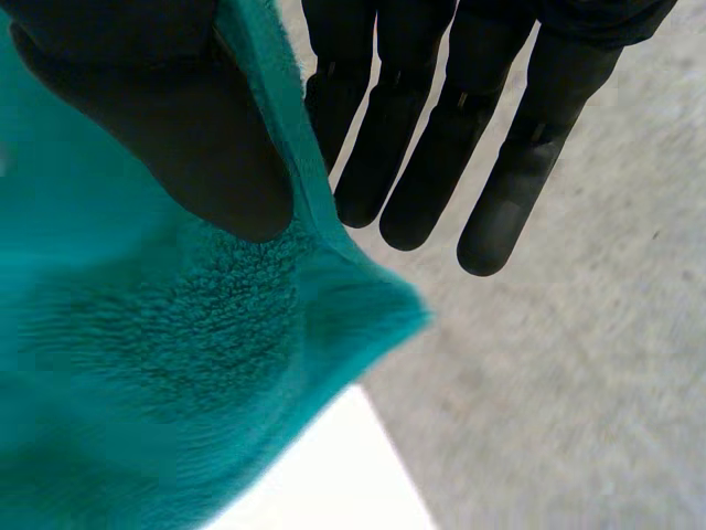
Q: distance between the spot at pixel x=694, y=208 and the spot at pixel x=501, y=508? (in metres)
0.450 meters
Looking at this photo, is the spot at pixel x=501, y=508 or the spot at pixel x=694, y=208 farther from where the picture was taken?
The spot at pixel x=501, y=508
So how far away from us is the spot at pixel x=620, y=479 in this picture? (in metres)
0.527 meters
Estimate how far the spot at pixel x=513, y=306 lies from the spot at pixel x=532, y=444 in the physical scene. (in metres)
0.183 meters
How much distance separates the camera from the spot at pixel x=652, y=124? (in metres)
0.515 meters
